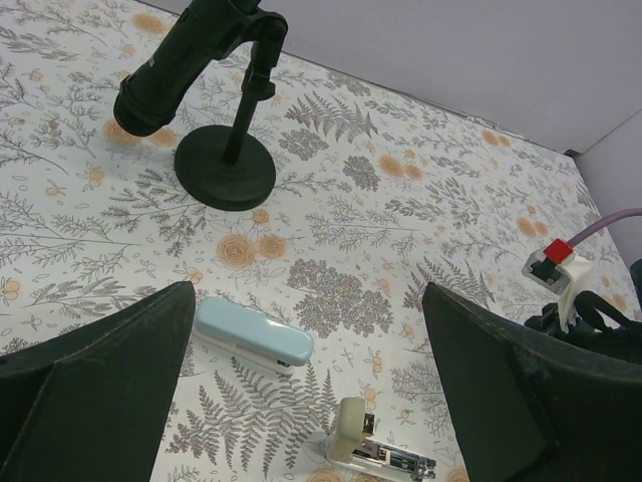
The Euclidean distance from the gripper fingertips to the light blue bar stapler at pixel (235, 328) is 194 millimeters.
